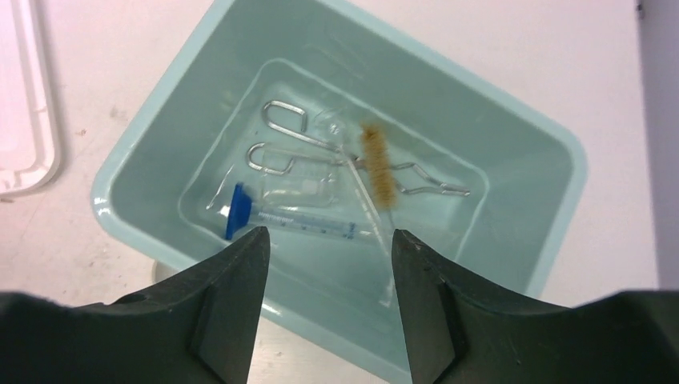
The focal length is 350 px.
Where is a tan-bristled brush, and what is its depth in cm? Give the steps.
Pixel: (375, 159)
Endpoints: (368, 123), (387, 209)
Span in the image = sqrt((387 - 368)**2 + (209 - 123)**2) = 88 px
True span ~ 9.1 cm
Distance = focal length * true span / span in the image = 350 * 9.1 / 88 = 36.2 cm
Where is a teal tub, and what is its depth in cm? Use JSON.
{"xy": [305, 52], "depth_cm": 30.8}
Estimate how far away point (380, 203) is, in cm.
36.2
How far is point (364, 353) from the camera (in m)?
0.215
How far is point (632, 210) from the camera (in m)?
0.414
